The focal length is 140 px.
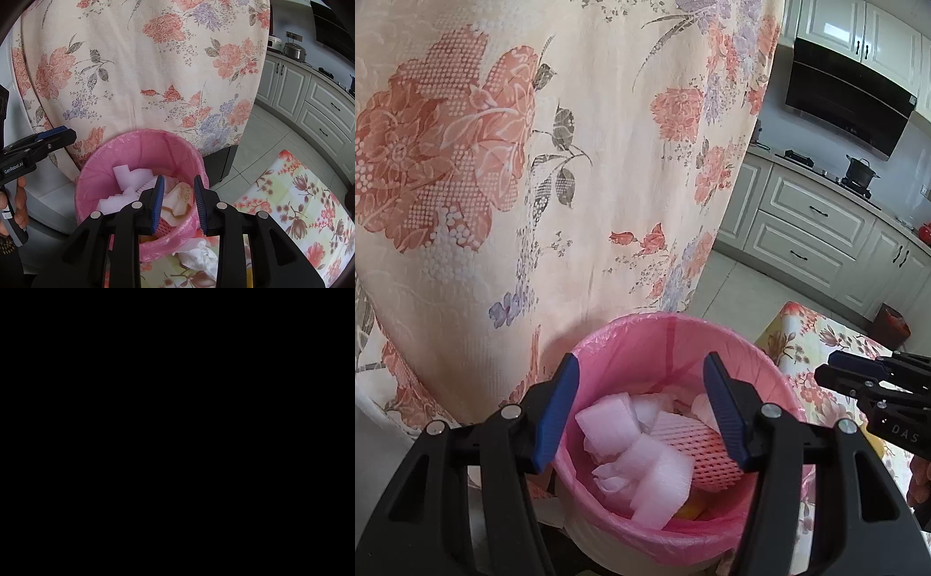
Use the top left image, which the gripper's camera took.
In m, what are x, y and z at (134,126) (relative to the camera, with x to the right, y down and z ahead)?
(-0.108, -0.050, 0.323)

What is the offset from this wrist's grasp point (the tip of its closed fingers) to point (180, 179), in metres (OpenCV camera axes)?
(0.004, 0.047, 0.213)

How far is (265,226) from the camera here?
0.054 metres

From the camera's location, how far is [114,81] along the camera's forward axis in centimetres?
23.5

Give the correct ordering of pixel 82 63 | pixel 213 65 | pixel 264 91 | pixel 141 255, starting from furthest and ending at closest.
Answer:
pixel 264 91 > pixel 213 65 > pixel 82 63 > pixel 141 255

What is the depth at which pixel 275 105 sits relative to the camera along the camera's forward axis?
4.344ft

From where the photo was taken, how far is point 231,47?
0.926 feet

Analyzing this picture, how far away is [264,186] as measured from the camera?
241mm

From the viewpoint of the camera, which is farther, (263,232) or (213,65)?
(213,65)

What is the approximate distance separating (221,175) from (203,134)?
49.9 cm

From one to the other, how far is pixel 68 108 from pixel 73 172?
5.85 inches

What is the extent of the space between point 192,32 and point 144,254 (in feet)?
1.286

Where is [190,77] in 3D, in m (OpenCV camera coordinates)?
(0.028, -0.158, 0.287)

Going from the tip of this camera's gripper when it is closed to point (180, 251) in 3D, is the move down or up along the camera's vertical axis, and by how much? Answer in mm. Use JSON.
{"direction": "down", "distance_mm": 92}

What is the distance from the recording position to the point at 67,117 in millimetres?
187

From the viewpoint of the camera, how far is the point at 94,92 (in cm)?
22.4

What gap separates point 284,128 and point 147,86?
163.5 centimetres

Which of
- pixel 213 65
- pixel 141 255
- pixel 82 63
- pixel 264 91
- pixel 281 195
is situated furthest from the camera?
pixel 264 91

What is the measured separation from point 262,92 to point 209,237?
1.806 meters

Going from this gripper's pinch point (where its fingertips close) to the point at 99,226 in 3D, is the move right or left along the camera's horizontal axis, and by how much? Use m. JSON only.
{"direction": "left", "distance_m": 0.043}

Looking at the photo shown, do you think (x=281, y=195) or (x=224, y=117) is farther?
(x=224, y=117)

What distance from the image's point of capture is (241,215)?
0.226 ft

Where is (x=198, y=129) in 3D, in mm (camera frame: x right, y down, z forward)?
(61, -50, 410)

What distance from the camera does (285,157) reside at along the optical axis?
0.931 ft

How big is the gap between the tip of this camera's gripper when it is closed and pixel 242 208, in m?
0.172

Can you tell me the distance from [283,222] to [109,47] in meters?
0.479

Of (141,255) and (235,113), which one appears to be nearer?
(141,255)
